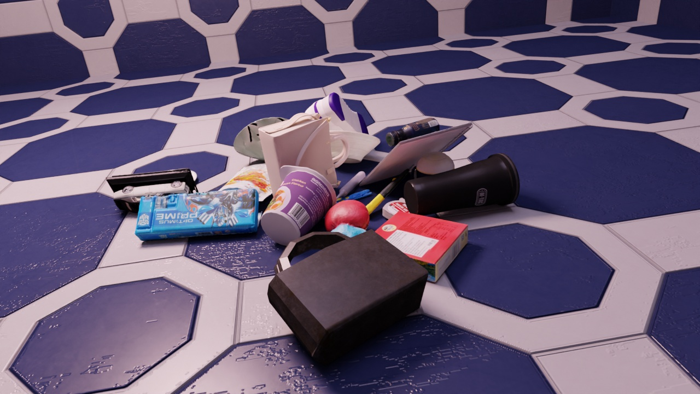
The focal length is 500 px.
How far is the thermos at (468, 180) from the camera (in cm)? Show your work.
Edges: (407, 208), (518, 174)
Physical span across the view ≈ 23.0 cm
Span in the image = √((518 - 407)² + (208 - 174)²) = 116 px
Depth = focal length · physical span / span in the image = 500 · 23.0 / 116 = 99.1 cm
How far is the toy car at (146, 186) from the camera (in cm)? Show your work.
Edges: (112, 196), (197, 187)
Physical span across the view ≈ 19.6 cm
Span in the image = √((197 - 112)² + (196 - 187)²) = 85 px
Depth = focal length · physical span / span in the image = 500 · 19.6 / 85 = 115.3 cm
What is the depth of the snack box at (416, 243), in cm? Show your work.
Edges: (391, 216), (447, 268)
Physical span across the view ≈ 13.4 cm
Span in the image = √((447 - 391)² + (268 - 216)²) = 76 px
Depth = focal length · physical span / span in the image = 500 · 13.4 / 76 = 88.2 cm
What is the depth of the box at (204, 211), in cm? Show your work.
Edges: (136, 218), (258, 209)
Physical span across the view ≈ 25.4 cm
Span in the image = √((258 - 136)² + (218 - 209)²) = 122 px
Depth = focal length · physical span / span in the image = 500 · 25.4 / 122 = 104.1 cm
